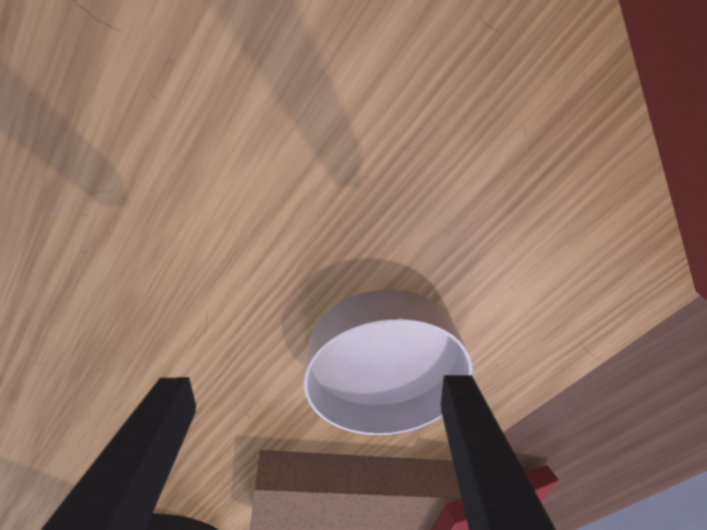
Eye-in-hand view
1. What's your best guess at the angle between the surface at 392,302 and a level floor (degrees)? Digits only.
86
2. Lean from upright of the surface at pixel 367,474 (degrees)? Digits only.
0
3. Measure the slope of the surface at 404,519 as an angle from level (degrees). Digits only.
0
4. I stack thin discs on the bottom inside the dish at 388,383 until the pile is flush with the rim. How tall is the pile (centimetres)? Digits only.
1.4
